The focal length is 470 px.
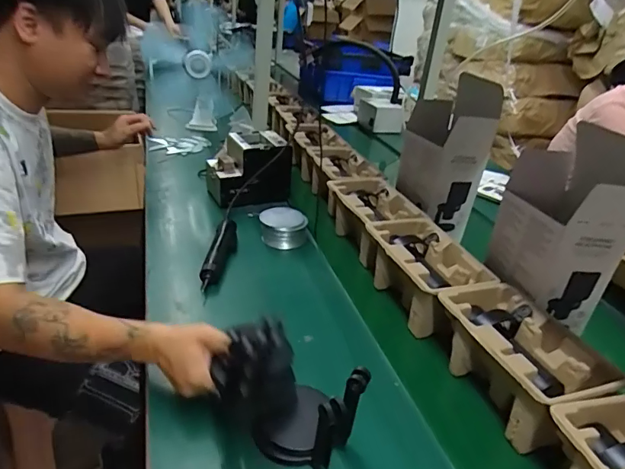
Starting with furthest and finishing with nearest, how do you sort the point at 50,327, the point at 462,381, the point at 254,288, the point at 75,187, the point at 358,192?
the point at 75,187, the point at 358,192, the point at 254,288, the point at 462,381, the point at 50,327

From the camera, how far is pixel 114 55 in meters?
1.933

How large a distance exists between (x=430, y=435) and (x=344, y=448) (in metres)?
0.109

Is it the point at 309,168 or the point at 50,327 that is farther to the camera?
the point at 309,168

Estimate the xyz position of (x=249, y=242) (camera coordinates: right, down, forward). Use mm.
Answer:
(-131, 17, 970)

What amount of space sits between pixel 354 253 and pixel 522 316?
0.405 meters

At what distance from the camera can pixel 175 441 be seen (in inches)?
22.37

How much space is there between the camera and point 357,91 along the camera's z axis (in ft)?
6.722

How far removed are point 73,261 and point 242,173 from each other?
40.5cm

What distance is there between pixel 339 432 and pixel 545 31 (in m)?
2.090

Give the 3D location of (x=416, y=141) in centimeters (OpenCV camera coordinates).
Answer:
(21.9, -19.7, 98.4)

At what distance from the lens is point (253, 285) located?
0.841 m

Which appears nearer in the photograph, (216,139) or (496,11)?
(216,139)

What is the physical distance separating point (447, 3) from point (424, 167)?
64.8 centimetres

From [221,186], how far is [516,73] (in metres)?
1.690

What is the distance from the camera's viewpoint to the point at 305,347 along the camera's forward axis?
726 millimetres

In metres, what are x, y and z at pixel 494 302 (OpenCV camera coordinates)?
(0.283, 0.106, 0.727)

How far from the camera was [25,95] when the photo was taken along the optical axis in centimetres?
79.8

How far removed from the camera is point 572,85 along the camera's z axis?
7.182 feet

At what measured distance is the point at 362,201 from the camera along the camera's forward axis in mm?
1006

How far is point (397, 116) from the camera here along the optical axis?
1709 millimetres

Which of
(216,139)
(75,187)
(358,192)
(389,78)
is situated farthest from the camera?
(389,78)

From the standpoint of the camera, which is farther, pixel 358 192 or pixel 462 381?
pixel 358 192
